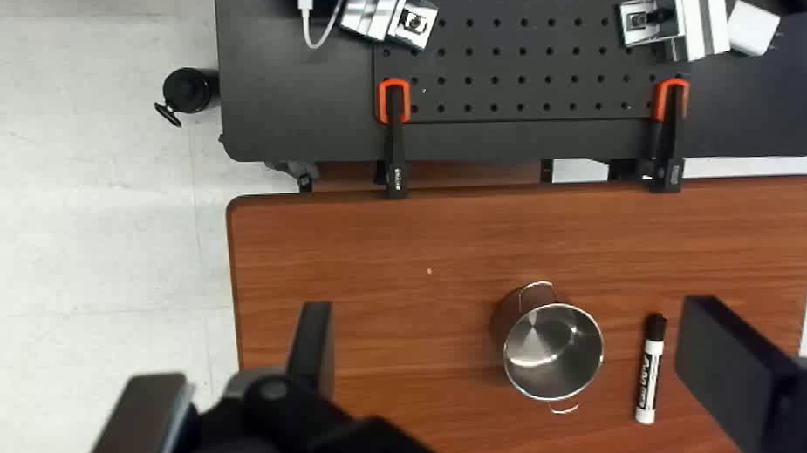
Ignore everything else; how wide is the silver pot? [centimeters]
Around 11.5 centimeters.
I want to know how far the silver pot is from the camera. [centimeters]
Around 66.6 centimeters.
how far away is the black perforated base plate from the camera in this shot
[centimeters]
Around 60.7 centimeters.
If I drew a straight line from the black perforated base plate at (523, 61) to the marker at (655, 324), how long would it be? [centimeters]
Around 31.2 centimeters.
